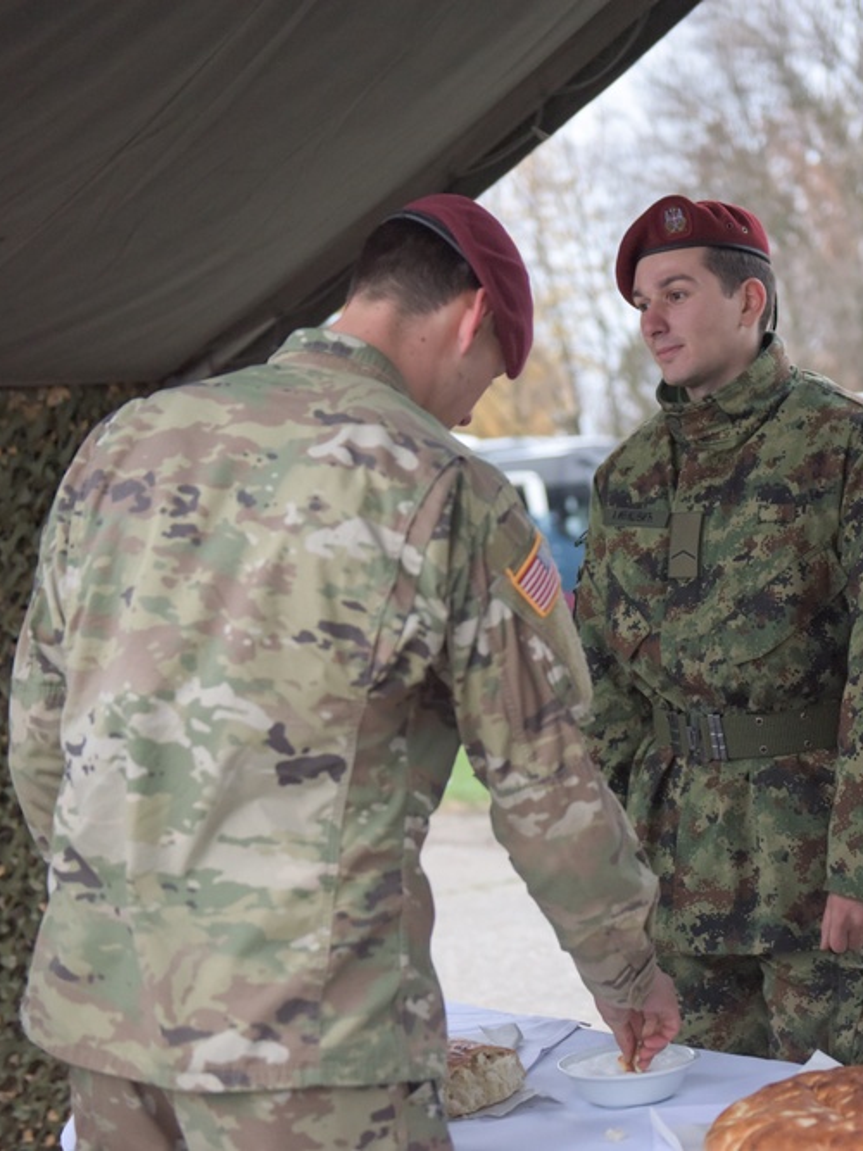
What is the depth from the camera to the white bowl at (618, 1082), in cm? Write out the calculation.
Opposite edges: (559, 1070), (697, 1054)
Actual size across the line of sight ≈ 16.6 cm
Apparent size = √((697 - 559)² + (1070 - 1054)²) = 139 px
Focal length ≈ 1770 px
Depth = focal length × actual size / apparent size = 1770 × 16.6 / 139 = 211.4 cm
